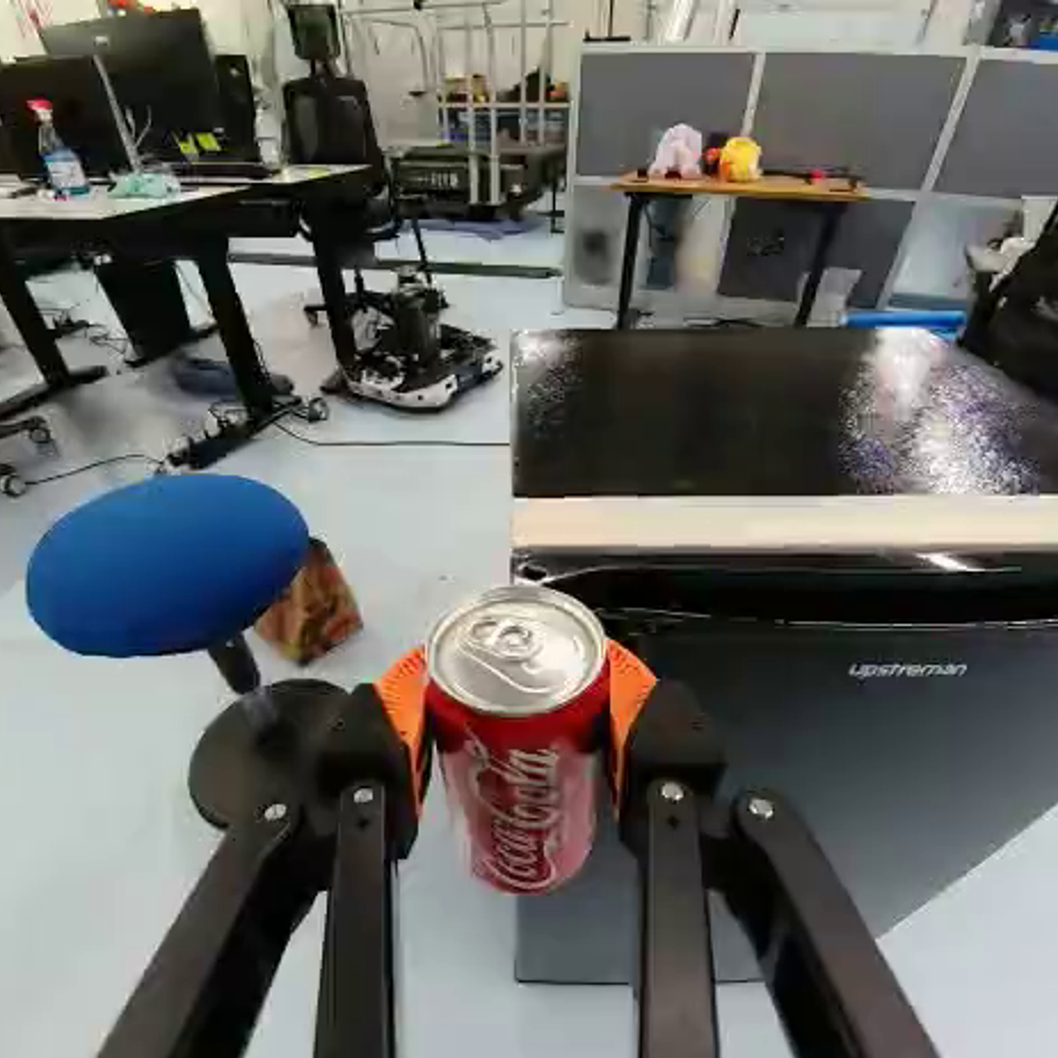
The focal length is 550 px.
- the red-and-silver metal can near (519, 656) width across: 4.8 centimetres
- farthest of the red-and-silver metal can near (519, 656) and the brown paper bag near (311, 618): the brown paper bag
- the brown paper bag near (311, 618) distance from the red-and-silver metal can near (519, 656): 111.5 centimetres
